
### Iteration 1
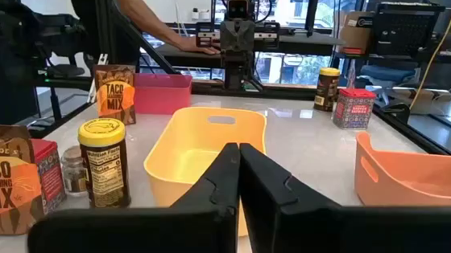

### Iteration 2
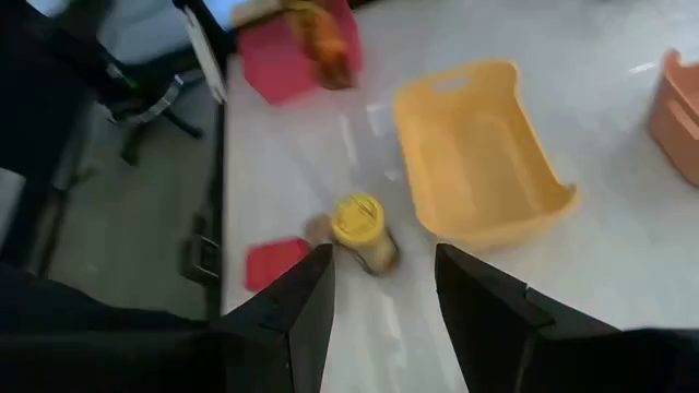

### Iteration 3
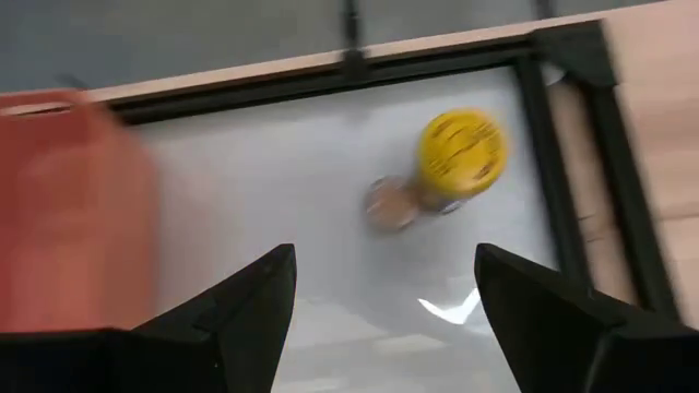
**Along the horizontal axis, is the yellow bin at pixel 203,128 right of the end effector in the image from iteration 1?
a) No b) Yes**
a

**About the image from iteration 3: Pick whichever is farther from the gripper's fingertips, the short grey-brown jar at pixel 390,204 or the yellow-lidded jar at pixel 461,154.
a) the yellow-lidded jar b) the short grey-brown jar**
b

